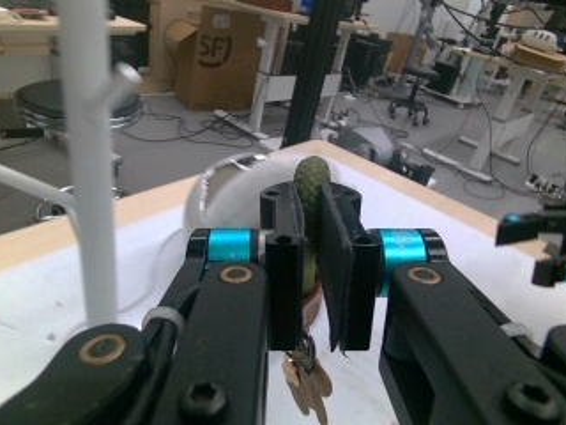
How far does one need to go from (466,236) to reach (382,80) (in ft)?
12.494

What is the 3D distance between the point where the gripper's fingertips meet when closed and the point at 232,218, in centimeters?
16.5

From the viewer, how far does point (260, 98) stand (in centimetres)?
229.7

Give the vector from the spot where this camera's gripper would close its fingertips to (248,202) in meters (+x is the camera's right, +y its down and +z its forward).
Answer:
(-0.031, -0.014, 0.154)

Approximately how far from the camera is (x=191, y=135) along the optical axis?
2221mm

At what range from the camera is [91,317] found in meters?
0.244

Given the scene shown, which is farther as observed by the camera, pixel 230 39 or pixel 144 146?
pixel 230 39

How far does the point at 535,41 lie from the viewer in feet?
6.832

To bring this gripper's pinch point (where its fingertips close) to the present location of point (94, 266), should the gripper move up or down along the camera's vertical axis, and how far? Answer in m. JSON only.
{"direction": "down", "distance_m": 0.024}

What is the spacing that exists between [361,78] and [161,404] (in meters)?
4.035

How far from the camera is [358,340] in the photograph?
89 millimetres

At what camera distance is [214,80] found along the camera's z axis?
251.6cm

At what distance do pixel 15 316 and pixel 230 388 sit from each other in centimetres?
31.7

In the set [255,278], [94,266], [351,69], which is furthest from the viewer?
[351,69]

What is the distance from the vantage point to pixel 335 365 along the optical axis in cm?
31.4

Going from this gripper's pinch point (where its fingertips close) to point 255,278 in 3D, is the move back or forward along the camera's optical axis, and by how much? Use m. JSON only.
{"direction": "back", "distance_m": 0.043}

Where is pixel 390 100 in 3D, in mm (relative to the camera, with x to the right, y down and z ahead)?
(1026, -1082, 3718)

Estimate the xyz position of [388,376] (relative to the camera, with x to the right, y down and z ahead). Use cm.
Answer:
(2.2, 3.4, 8.0)

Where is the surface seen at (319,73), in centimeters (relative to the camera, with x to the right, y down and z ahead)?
(13.0, -50.3, 139.4)

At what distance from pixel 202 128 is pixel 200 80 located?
359mm

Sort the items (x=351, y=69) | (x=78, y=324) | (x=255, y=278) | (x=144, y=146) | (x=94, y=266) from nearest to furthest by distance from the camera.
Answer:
(x=255, y=278) < (x=94, y=266) < (x=78, y=324) < (x=144, y=146) < (x=351, y=69)

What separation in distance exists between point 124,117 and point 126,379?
42.37 inches

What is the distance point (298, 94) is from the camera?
1432 millimetres

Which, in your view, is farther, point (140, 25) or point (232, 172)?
point (140, 25)

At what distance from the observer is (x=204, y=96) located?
254.0 cm

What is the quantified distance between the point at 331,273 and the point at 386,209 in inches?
19.38

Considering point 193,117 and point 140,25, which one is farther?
point 193,117
